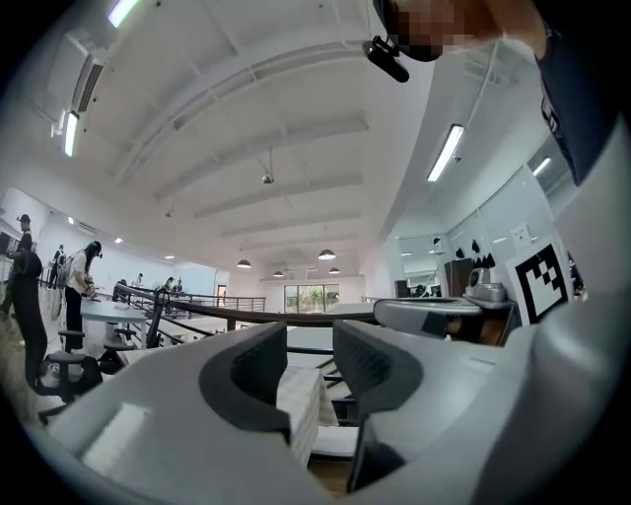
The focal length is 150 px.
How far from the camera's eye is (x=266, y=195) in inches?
155.43

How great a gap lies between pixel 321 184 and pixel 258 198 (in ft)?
5.986

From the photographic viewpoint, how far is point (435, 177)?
212.1cm

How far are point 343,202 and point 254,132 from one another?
3051 millimetres

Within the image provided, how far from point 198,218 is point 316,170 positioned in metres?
4.542

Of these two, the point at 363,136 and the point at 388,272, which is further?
the point at 388,272

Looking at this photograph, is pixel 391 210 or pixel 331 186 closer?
pixel 391 210

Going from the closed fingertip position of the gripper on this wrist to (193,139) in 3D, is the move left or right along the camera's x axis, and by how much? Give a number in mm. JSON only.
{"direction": "left", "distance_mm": 2189}

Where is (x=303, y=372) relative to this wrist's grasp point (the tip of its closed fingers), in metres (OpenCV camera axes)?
(-0.046, 0.605, 0.538)

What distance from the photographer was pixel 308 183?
3.570 meters

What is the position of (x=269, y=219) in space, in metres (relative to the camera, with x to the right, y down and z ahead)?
(-1.488, -1.059, 5.233)

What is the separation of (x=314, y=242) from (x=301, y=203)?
224.8 cm

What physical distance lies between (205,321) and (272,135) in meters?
6.899

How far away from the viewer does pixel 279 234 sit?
19.835 feet

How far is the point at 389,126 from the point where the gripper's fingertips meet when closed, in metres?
1.982

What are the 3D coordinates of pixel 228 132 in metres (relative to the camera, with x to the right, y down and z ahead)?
(-1.463, -2.067, 2.029)

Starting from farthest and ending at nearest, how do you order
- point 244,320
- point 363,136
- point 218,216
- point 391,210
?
point 218,216
point 363,136
point 391,210
point 244,320

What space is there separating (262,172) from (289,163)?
27.58 inches

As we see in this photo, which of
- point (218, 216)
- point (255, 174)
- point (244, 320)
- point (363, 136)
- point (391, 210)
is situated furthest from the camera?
point (218, 216)

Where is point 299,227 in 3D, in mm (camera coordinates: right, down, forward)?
(-424, -796, 5512)

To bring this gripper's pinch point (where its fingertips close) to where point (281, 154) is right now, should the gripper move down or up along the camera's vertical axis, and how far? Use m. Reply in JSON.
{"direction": "up", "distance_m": 1.988}

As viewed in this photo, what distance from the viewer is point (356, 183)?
344.1cm

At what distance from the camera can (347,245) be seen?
6.758m

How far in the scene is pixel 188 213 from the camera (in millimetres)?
4351

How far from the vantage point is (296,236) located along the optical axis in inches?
245.11

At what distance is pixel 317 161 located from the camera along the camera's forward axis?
294.1 centimetres

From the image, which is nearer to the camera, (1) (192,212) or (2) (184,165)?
(2) (184,165)
